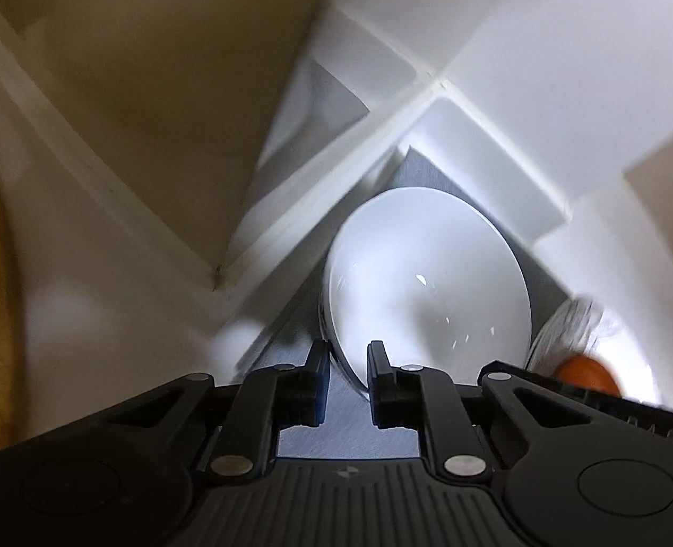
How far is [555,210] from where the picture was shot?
27.9 centimetres

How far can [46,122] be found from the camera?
14.2 centimetres

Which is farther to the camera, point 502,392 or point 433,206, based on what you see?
point 433,206

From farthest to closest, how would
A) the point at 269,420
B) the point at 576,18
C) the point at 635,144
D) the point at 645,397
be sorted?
the point at 645,397
the point at 635,144
the point at 576,18
the point at 269,420

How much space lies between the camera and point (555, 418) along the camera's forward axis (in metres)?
0.08

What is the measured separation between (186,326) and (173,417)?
125mm

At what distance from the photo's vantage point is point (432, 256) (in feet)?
0.62

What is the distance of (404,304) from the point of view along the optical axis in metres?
0.19

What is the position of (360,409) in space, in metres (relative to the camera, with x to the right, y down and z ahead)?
(0.013, 0.074, 0.208)

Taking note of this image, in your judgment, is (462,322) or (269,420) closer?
(269,420)

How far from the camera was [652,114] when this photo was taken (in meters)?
0.19

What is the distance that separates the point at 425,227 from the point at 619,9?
0.611 ft

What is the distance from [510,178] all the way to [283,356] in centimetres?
21.3

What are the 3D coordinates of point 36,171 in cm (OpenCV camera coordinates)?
(-17.9, -5.8, 18.2)

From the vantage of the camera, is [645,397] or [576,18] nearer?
[576,18]

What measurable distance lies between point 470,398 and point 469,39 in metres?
0.24

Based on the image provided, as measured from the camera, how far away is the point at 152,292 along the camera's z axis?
0.19 meters

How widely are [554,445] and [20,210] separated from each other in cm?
25.7

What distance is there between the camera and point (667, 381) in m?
0.36

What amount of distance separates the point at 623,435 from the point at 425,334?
13.0 centimetres

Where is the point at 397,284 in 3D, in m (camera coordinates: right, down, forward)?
(0.029, 0.005, 0.187)

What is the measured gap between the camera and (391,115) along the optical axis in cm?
22.7

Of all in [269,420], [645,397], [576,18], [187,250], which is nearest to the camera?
[269,420]
